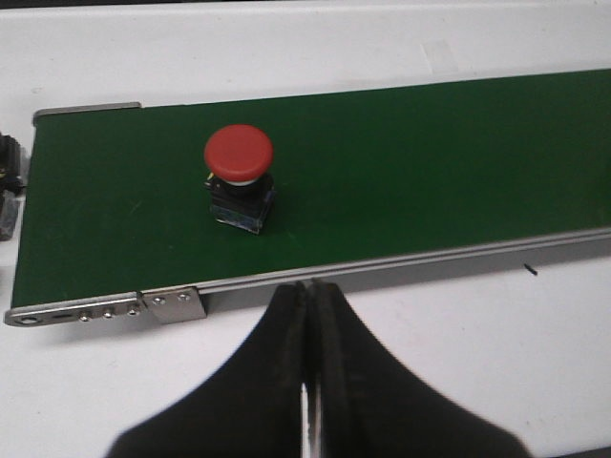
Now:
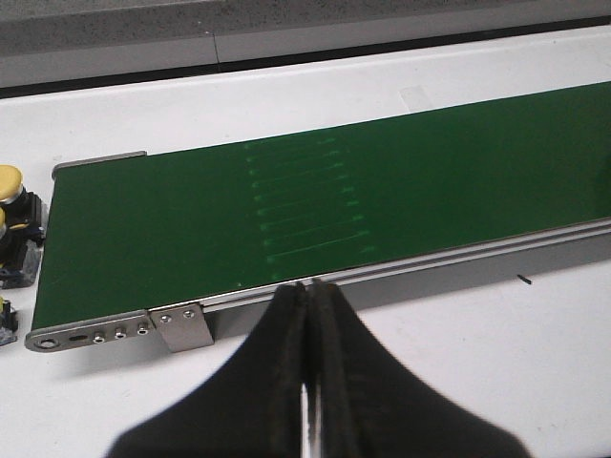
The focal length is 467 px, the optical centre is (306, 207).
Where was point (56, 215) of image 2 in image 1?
[38, 171]
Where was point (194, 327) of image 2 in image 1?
[188, 306]
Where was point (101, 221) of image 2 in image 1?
[88, 184]
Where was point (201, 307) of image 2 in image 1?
[197, 290]
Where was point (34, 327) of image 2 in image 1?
[15, 305]
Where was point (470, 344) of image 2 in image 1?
[468, 338]
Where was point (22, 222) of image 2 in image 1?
out of view
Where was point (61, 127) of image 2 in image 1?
[42, 53]
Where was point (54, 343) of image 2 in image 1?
[36, 319]
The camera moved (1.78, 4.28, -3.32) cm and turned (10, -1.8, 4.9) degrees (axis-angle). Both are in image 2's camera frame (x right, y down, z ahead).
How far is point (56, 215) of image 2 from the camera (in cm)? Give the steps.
In image 1: (38, 171)
Lens distortion: small
Corrected for the turn = (38, 171) rotated by (-10, 1.8, -4.9) degrees = (57, 275)
Disparity in y = 275 − 215 = 60 px
Pixels from centre = 275 − 207 = 68 px
Depth = (focal length × move down − pixels from centre × move ahead) ÷ disparity = (467 × 4.28 − 68 × (-3.32)) ÷ 60 = (1998.76 − (-225.76)) ÷ 60 = 2224.52 ÷ 60 = 37.1 cm
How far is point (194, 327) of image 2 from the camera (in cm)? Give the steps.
In image 1: (188, 306)
Lens distortion: small
Corrected for the turn = (188, 306) rotated by (-10, 1.8, -4.9) degrees = (210, 404)
Disparity in y = 404 − 327 = 77 px
Pixels from centre = 404 − 207 = 197 px
Depth = (focal length × move down − pixels from centre × move ahead) ÷ disparity = (467 × 4.28 − 197 × (-3.32)) ÷ 77 = (1998.76 − (-654.04)) ÷ 77 = 2652.8 ÷ 77 = 34.5 cm
